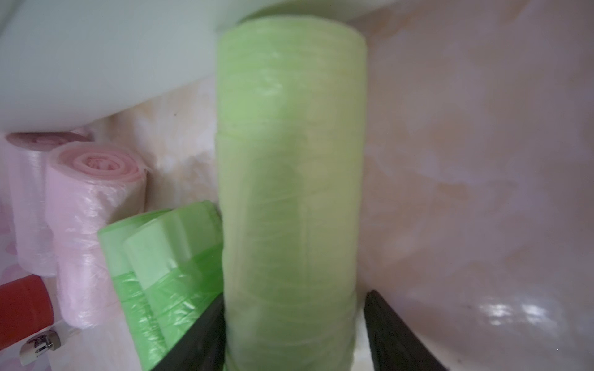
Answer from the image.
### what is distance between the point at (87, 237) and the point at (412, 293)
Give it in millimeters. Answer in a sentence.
The real-world distance between the point at (87, 237) and the point at (412, 293) is approximately 199 millimeters.

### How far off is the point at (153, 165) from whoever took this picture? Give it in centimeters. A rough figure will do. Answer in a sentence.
The point at (153, 165) appears at a camera distance of 16 centimeters.

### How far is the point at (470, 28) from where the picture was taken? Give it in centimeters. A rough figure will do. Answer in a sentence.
Measured from the camera, the point at (470, 28) is 7 centimeters away.

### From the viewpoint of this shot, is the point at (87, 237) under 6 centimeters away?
no

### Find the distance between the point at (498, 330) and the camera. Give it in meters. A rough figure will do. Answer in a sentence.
In camera coordinates, the point at (498, 330) has a depth of 0.08 meters.

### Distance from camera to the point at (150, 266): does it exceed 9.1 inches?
no

